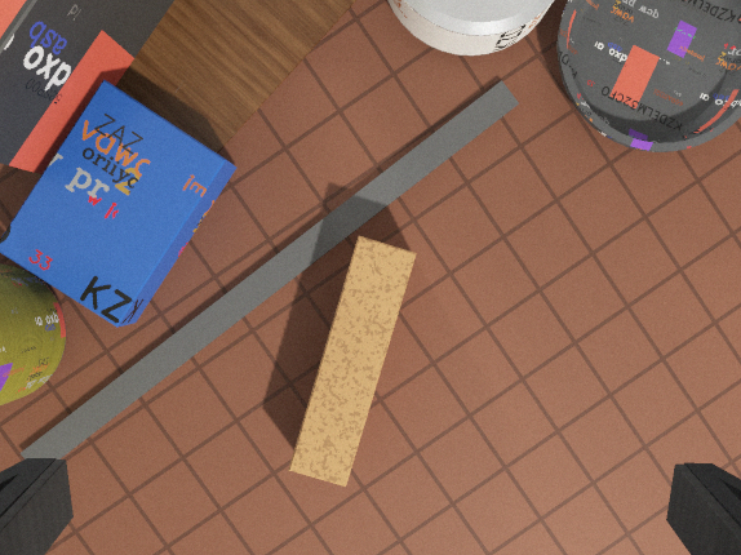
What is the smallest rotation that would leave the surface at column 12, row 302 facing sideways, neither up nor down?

~0 degrees

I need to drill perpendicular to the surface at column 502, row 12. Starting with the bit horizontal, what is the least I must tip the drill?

~89 degrees

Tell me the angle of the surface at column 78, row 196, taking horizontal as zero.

~0 degrees

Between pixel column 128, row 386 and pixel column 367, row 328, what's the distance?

~0.122 metres

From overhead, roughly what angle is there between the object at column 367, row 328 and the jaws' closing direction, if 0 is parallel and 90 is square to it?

~74 degrees

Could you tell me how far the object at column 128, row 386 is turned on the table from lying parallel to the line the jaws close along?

~39 degrees

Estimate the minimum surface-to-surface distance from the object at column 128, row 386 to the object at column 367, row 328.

~0.004 metres

